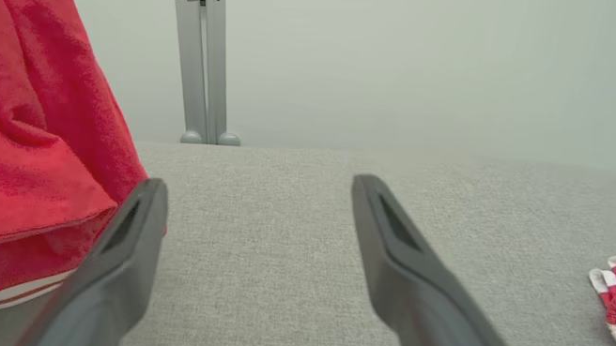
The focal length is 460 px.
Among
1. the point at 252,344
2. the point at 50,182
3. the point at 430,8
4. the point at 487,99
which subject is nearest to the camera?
the point at 50,182

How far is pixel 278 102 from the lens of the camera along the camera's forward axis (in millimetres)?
779

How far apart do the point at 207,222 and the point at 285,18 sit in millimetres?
443

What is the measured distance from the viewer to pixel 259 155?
19.47 inches

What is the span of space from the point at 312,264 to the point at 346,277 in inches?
1.01

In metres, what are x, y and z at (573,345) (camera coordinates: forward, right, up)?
(0.308, 0.161, -0.106)

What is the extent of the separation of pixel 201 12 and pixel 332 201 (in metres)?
0.442

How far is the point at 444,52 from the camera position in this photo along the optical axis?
740 millimetres

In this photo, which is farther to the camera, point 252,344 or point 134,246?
point 252,344

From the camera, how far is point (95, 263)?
8.0 centimetres

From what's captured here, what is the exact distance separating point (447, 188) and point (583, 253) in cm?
11.7

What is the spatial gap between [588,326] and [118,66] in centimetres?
70.3

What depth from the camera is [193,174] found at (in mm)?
432

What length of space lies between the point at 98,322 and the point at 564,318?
33.2 cm

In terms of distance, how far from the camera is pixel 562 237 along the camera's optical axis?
408mm

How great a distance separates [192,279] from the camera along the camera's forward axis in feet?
1.022

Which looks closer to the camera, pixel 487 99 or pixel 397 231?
pixel 397 231

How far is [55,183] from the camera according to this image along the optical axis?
195mm

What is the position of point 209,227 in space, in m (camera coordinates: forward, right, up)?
(0.362, -0.078, -0.043)

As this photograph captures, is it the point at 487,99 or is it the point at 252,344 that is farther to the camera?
the point at 487,99

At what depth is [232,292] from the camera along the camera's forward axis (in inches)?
12.11

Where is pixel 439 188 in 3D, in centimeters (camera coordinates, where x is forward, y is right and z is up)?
(45.6, 12.2, -1.5)

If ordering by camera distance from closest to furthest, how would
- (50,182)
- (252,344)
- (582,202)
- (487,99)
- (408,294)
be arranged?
(408,294), (50,182), (252,344), (582,202), (487,99)
